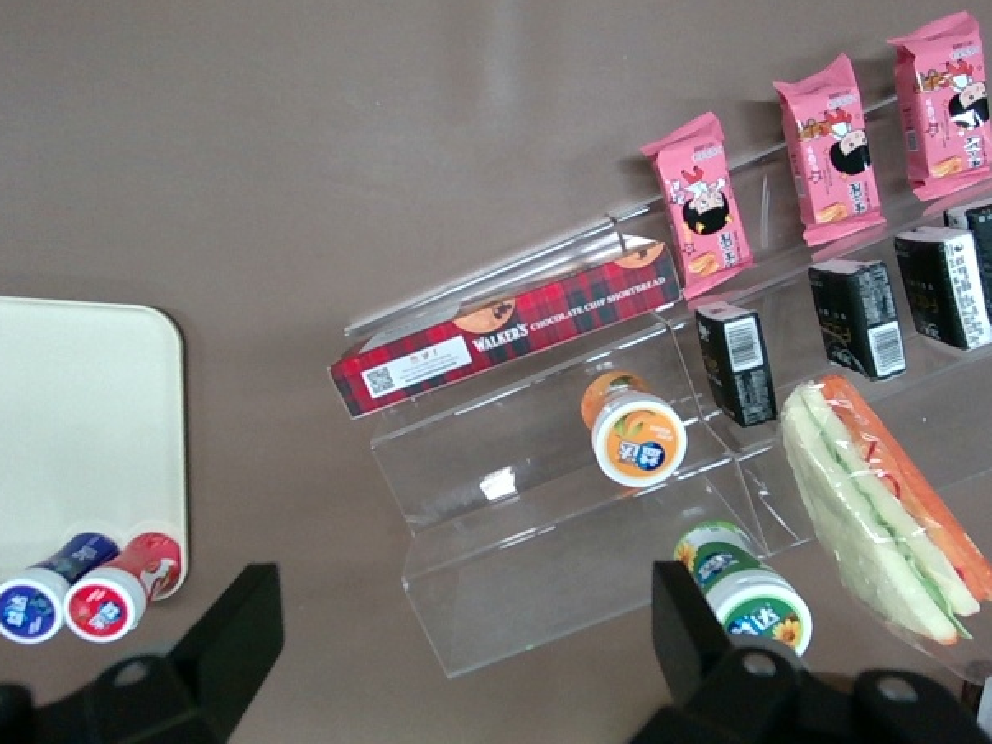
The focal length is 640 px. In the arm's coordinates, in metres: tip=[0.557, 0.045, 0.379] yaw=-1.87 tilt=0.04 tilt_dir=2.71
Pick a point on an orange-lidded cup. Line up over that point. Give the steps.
Orange-lidded cup: pixel (639, 432)
Where the gripper would land: (501, 360)
Gap right in the picture ~ 0.080 m
Gap up in the picture ~ -0.033 m
Picture right, in the arm's axes = (cos(yaw), sin(yaw)) = (cos(-1.87), sin(-1.87)) = (-0.295, -0.956)
Picture up, in the arm's axes = (-sin(yaw), cos(yaw)) = (0.956, -0.295)
Move = gap right * picture right + gap up * picture up = 0.080 * (-0.295, -0.956) + (-0.033) * (0.956, -0.295) = (-0.055, -0.067) m
Target = tip + move = (0.557, 0.045) + (-0.055, -0.067) = (0.502, -0.022) m
Distance to move = sqrt((-0.055)**2 + (-0.067)**2) = 0.087 m
Lined up before moving (within 0.02 m)? 0.087 >= 0.02, so no
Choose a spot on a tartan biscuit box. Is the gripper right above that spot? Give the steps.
Tartan biscuit box: pixel (505, 330)
Where the gripper would land: (501, 360)
Gap right in the picture ~ 0.003 m
Gap up in the picture ~ 0.021 m
Picture right, in the arm's axes = (cos(yaw), sin(yaw)) = (cos(-1.87), sin(-1.87)) = (-0.295, -0.956)
Picture up, in the arm's axes = (-sin(yaw), cos(yaw)) = (0.956, -0.295)
Move = gap right * picture right + gap up * picture up = 0.003 * (-0.295, -0.956) + 0.021 * (0.956, -0.295) = (0.019, -0.009) m
Target = tip + move = (0.557, 0.045) + (0.019, -0.009) = (0.576, 0.036) m
Distance to move = sqrt(0.019**2 + (-0.009)**2) = 0.021 m
Lined up (within 0.02 m)? 0.021 >= 0.02, so no
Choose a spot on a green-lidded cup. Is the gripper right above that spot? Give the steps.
Green-lidded cup: pixel (747, 593)
Where the gripper would land: (501, 360)
Gap right in the picture ~ 0.127 m
Gap up in the picture ~ -0.104 m
Picture right, in the arm's axes = (cos(yaw), sin(yaw)) = (cos(-1.87), sin(-1.87)) = (-0.295, -0.956)
Picture up, in the arm's axes = (-sin(yaw), cos(yaw)) = (0.956, -0.295)
Move = gap right * picture right + gap up * picture up = 0.127 * (-0.295, -0.956) + (-0.104) * (0.956, -0.295) = (-0.137, -0.091) m
Target = tip + move = (0.557, 0.045) + (-0.137, -0.091) = (0.420, -0.046) m
Distance to move = sqrt((-0.137)**2 + (-0.091)**2) = 0.164 m
Lined up (within 0.02 m)? 0.164 >= 0.02, so no
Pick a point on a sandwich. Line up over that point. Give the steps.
Sandwich: pixel (882, 512)
Where the gripper would land: (501, 360)
Gap right in the picture ~ 0.205 m
Gap up in the picture ~ -0.070 m
Picture right, in the arm's axes = (cos(yaw), sin(yaw)) = (cos(-1.87), sin(-1.87)) = (-0.295, -0.956)
Picture up, in the arm's axes = (-sin(yaw), cos(yaw)) = (0.956, -0.295)
Move = gap right * picture right + gap up * picture up = 0.205 * (-0.295, -0.956) + (-0.070) * (0.956, -0.295) = (-0.127, -0.175) m
Target = tip + move = (0.557, 0.045) + (-0.127, -0.175) = (0.430, -0.130) m
Distance to move = sqrt((-0.127)**2 + (-0.175)**2) = 0.216 m
Lined up before moving (within 0.02 m)? 0.216 >= 0.02, so no
